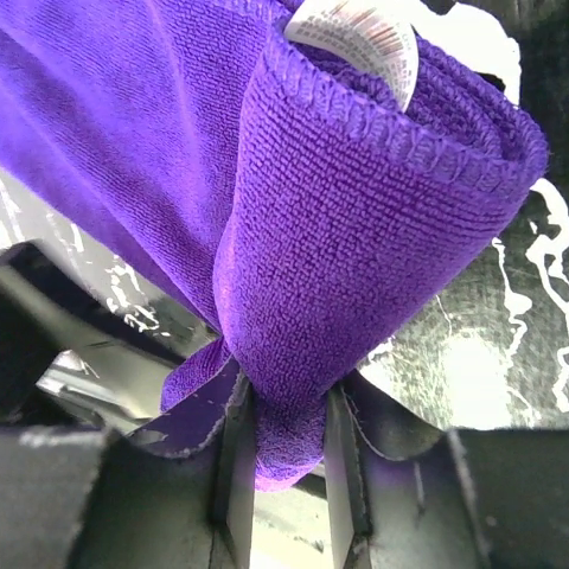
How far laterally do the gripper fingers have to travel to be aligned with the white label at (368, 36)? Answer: I'd say 1.5 centimeters to the right.
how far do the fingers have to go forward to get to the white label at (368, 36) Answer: Looks like 0.7 centimeters.
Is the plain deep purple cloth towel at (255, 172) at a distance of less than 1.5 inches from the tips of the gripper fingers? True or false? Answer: false
